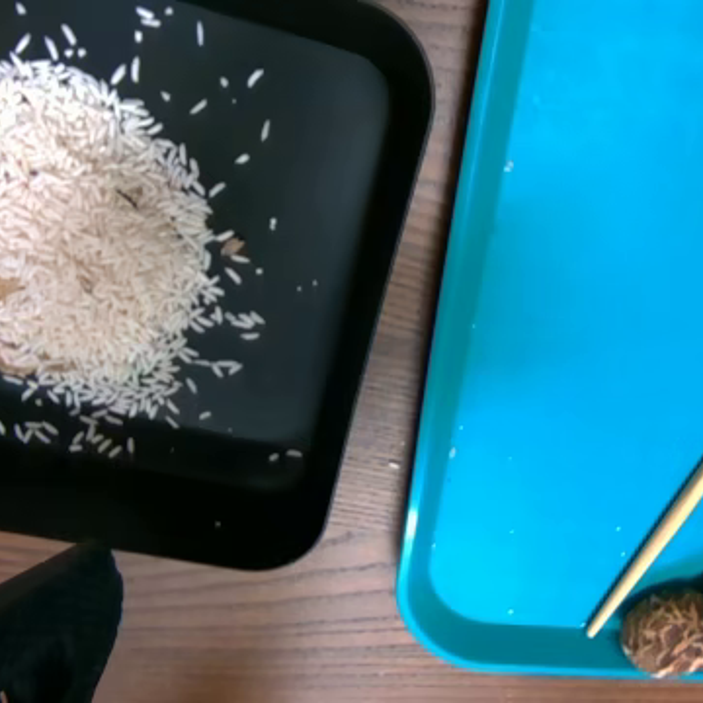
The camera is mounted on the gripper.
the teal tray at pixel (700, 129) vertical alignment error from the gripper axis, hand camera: Up 4.5 cm
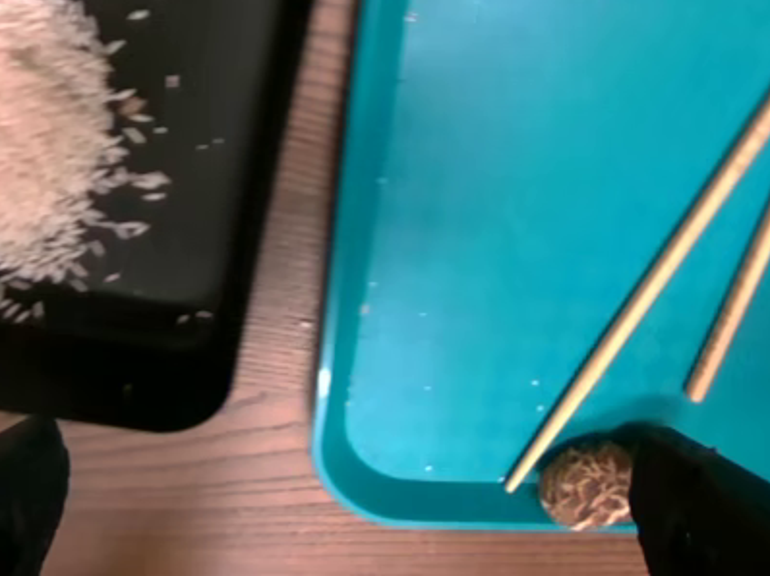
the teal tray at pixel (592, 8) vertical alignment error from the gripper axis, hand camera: Up 4.5 cm
